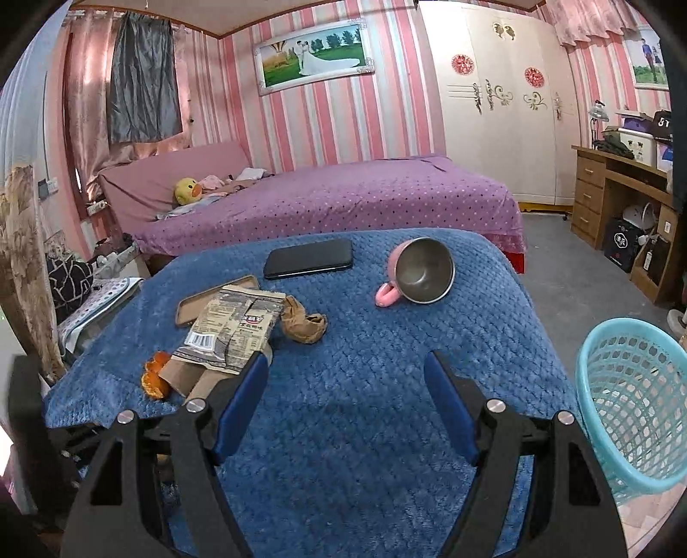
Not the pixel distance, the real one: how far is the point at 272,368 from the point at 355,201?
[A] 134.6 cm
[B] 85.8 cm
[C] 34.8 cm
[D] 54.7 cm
[B] 85.8 cm
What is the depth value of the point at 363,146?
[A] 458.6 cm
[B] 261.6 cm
[B] 261.6 cm
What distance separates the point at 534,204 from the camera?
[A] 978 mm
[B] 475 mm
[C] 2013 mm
[C] 2013 mm
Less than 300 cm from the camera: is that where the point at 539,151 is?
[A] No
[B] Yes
[B] Yes
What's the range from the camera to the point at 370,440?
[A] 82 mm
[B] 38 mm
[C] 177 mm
[C] 177 mm
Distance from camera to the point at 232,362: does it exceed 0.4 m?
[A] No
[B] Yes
[A] No
